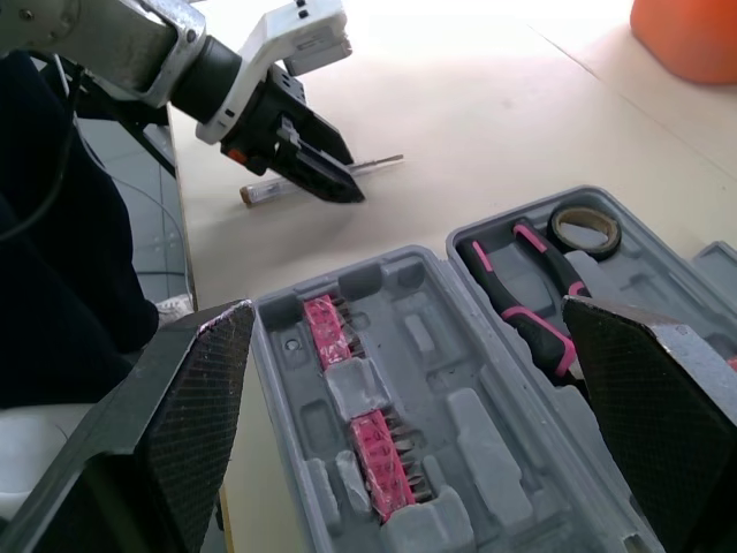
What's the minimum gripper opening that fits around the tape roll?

Best guess: 44 millimeters.

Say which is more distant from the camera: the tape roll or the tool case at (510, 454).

the tape roll

